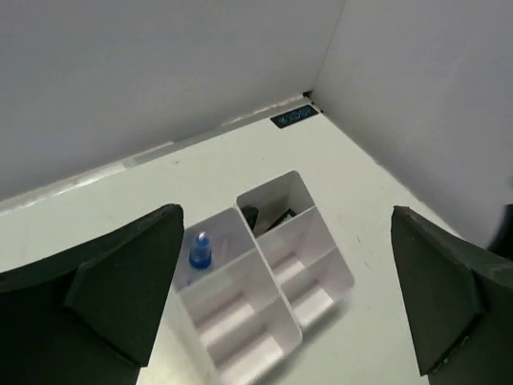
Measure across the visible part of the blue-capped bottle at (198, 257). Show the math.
True size: about 2.3 cm
Opposite edges: (189, 257), (212, 258)
Size in pixels = sqrt((212 - 189)^2 + (258 - 257)^2) = 23 px
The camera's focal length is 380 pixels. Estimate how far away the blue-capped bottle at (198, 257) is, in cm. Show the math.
Depth = focal length * true size / size in pixels = 380 * 2.3 / 23 = 38.0 cm
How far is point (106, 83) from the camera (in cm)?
47.3
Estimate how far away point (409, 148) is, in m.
0.710
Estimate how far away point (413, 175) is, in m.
0.726
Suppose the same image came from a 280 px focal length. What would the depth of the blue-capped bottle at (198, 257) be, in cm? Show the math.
Depth = focal length * true size / size in pixels = 280 * 2.3 / 23 = 28.0 cm
